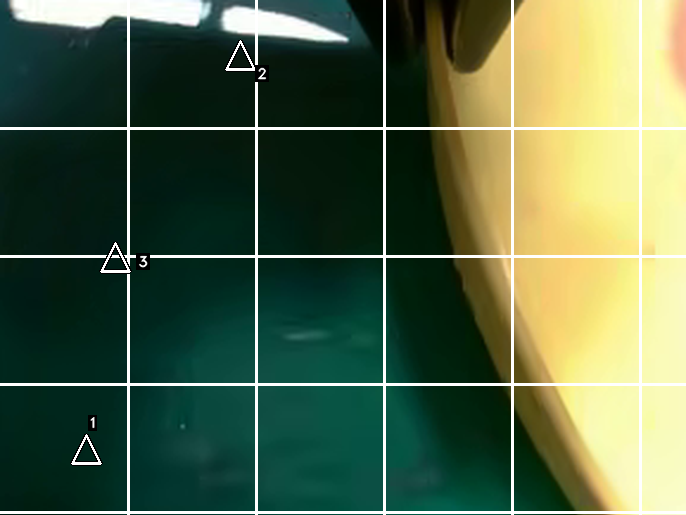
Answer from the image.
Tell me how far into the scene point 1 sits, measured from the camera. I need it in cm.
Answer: 8.2 cm
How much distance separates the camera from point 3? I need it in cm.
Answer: 8.9 cm
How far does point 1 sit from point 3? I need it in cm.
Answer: 2.1 cm
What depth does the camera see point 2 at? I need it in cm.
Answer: 10.2 cm
